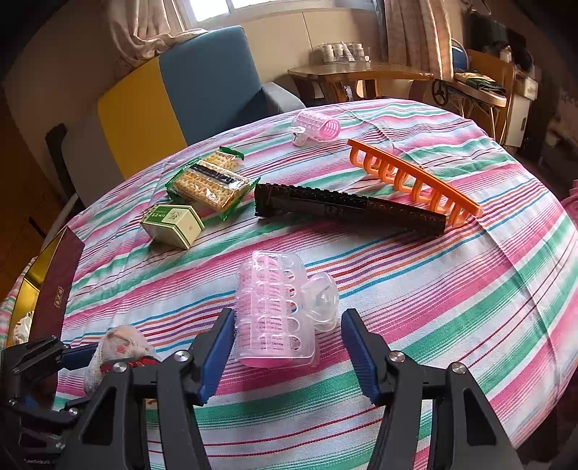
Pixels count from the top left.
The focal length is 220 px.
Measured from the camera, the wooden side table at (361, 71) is fifty-three centimetres away.
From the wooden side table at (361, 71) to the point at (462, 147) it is fifty-seven centimetres.
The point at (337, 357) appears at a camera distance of eleven centimetres.
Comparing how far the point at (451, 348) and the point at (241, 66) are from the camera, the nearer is the point at (451, 348).
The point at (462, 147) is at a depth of twenty-one centimetres.
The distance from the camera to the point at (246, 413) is ten centimetres.
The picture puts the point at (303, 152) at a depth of twenty-six centimetres.
